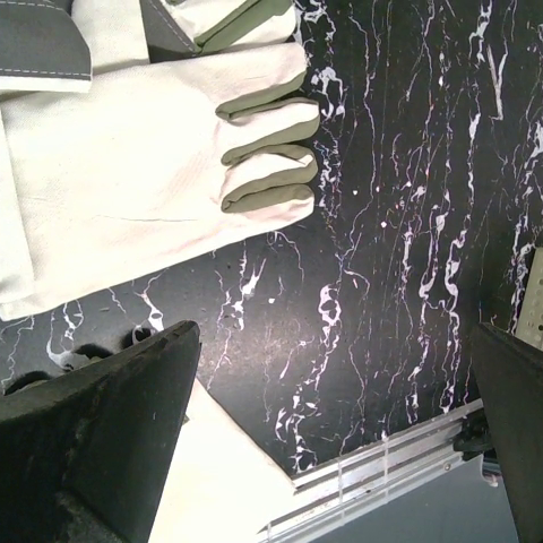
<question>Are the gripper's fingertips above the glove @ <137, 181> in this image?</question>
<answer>no</answer>
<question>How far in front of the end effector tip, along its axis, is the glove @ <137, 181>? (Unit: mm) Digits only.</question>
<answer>157</answer>
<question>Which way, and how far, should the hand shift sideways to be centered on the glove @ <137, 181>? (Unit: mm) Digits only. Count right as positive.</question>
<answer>-135</answer>
